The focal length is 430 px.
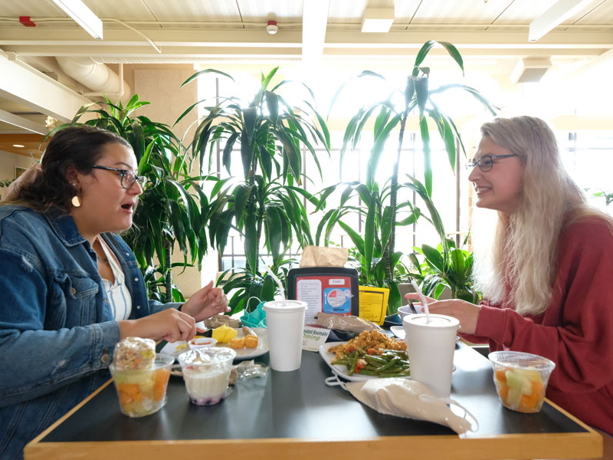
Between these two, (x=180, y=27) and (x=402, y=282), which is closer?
(x=402, y=282)

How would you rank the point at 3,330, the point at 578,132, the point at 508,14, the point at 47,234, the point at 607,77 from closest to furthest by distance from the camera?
the point at 3,330 → the point at 47,234 → the point at 508,14 → the point at 607,77 → the point at 578,132

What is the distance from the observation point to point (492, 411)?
906 mm

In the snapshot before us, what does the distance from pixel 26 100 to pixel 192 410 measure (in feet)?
17.7

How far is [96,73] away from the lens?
19.5 feet

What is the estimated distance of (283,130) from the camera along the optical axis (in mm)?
2312

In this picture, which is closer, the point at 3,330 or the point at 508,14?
the point at 3,330

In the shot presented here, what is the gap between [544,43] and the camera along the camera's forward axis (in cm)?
471

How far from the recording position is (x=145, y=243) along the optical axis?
2.69 meters

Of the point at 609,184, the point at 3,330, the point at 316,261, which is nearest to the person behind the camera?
the point at 3,330

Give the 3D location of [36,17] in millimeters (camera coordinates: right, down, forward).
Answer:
(-2738, -2158, 4424)

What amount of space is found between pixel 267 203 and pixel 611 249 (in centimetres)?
164

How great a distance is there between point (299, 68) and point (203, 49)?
2.20 meters

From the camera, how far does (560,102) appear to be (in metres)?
6.31

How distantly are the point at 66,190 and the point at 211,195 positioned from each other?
109cm

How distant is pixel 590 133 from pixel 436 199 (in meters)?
3.78

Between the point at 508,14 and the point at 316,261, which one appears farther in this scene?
the point at 508,14

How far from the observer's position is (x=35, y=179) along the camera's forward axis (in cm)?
147

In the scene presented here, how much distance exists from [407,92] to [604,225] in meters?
1.08

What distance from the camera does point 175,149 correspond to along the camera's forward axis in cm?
294

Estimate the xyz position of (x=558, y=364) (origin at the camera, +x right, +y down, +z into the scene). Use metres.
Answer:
(0.68, 0.36, 1.14)

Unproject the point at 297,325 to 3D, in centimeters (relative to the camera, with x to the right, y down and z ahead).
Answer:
(-2, 25, 113)

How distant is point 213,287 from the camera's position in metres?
1.66
